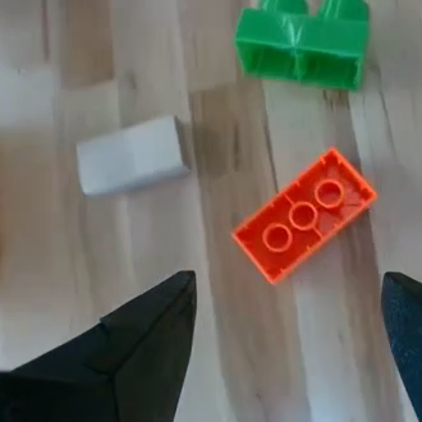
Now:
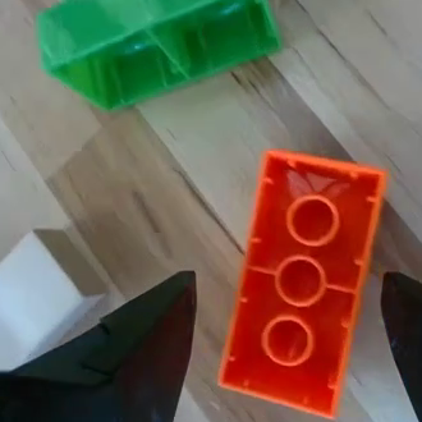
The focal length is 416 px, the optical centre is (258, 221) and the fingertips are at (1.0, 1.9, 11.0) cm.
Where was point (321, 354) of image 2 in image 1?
[287, 254]
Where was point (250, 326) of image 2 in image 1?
[264, 219]
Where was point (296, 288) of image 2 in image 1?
[298, 218]
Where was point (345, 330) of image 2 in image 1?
[306, 250]
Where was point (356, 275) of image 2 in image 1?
[329, 230]
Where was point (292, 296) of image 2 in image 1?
[294, 219]
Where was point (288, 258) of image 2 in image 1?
[305, 202]
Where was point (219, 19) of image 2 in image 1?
[331, 61]
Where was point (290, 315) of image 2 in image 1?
[287, 227]
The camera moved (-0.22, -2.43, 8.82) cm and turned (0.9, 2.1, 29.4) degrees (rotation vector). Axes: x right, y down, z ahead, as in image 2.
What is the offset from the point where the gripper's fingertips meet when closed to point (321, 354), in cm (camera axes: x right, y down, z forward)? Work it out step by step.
Match in image 1: (287, 254)
Lens distortion: small
Without the rotation = (287, 254) rotated by (-0.9, -2.1, -29.4) degrees = (286, 246)
Disparity in y = 246 − 354 = -108 px
Pixels from centre = 246 − 221 = 25 px
Depth = (focal length × move down − pixels from centre × move ahead) / disparity = (416 × (-2.43) − 25 × 8.82) / (-108) = (-1010.88 − 220.5) / (-108) = -1231.38 / (-108) = 11.4 cm
Right of the camera = (x − centre x) × depth / focal length = (321 − 258) × 11.4 / 416 = 1.7 cm
Down from the camera = (y − centre y) × depth / focal length = (354 − 221) × 11.4 / 416 = 3.6 cm
From the fingertips = (right, down, depth) − fingertips = (1.7, 3.6, 11.4) − (1.0, 1.9, 11.0) = (0.7, 1.7, 0.4) cm
Between the fingers? no
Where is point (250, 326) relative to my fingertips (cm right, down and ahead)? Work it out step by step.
Match in image 1: (264, 219)
Lens distortion: small
Without the rotation = (264, 219) rotated by (-0.9, -2.1, -29.4) degrees = (249, 226)
Disparity in y = 226 − 326 = -100 px
Pixels from centre = 226 − 221 = 5 px
Depth = (focal length × move down − pixels from centre × move ahead) / disparity = (416 × (-2.43) − 5 × 8.82) / (-100) = (-1010.88 − 44.1) / (-100) = -1054.98 / (-100) = 10.5 cm
Right of the camera = (x − centre x) × depth / focal length = (250 − 258) × 10.5 / 416 = -0.2 cm
Down from the camera = (y − centre y) × depth / focal length = (326 − 221) × 10.5 / 416 = 2.7 cm
From the fingertips = (right, down, depth) − fingertips = (-0.2, 2.7, 10.5) − (1.0, 1.9, 11.0) = (-1.2, 0.8, -0.5) cm
Between the fingers? yes
